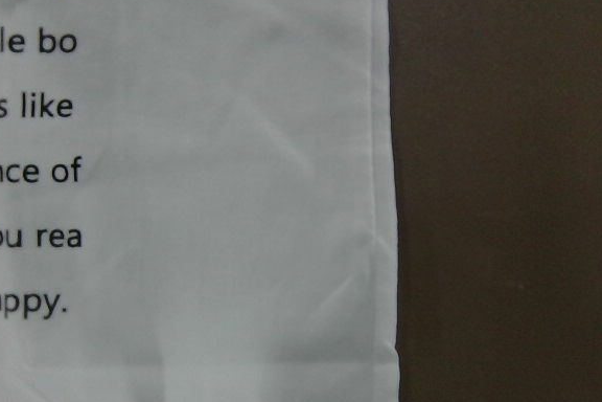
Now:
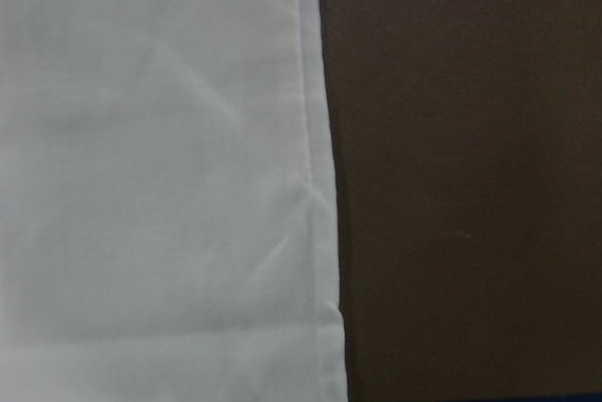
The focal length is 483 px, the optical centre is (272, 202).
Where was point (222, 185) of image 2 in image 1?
[291, 227]
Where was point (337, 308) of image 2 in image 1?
[393, 347]
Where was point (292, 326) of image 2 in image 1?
[350, 362]
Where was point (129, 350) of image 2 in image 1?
[196, 376]
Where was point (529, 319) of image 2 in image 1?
[575, 368]
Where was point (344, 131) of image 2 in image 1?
[407, 182]
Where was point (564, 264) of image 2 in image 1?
out of view
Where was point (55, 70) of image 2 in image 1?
[144, 115]
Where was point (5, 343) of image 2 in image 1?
[81, 364]
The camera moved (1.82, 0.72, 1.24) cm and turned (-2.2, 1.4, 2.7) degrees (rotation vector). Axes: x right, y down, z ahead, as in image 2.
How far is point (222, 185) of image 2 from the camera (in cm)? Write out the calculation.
Same point in image 1: (291, 227)
Lens distortion: small
With the camera's turn undone = (291, 227) rotated by (2.2, -1.4, -2.7) degrees = (280, 208)
Disparity in x = 280 - 222 = 58 px
Pixels from centre = 280 - 272 = 8 px
Depth = (focal length × move right - pixels from centre × move ahead) / disparity = (483 × 1.82 - 8 × 1.24) / 58 = (879.06 - 9.92) / 58 = 869.14 / 58 = 15.0 cm
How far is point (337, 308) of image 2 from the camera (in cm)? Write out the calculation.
Same point in image 1: (393, 347)
Lens distortion: small
With the camera's turn undone = (393, 347) rotated by (2.2, -1.4, -2.7) degrees = (385, 321)
Disparity in x = 385 - 337 = 48 px
Pixels from centre = 385 - 272 = 113 px
Depth = (focal length × move right - pixels from centre × move ahead) / disparity = (483 × 1.82 - 113 × 1.24) / 48 = (879.06 - 140.12) / 48 = 738.94 / 48 = 15.4 cm
